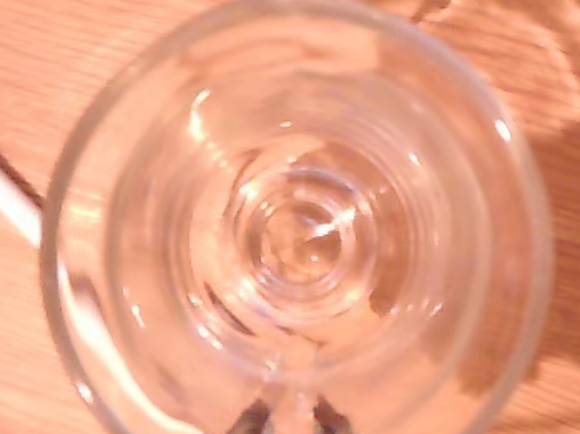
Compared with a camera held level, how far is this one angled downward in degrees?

79°.

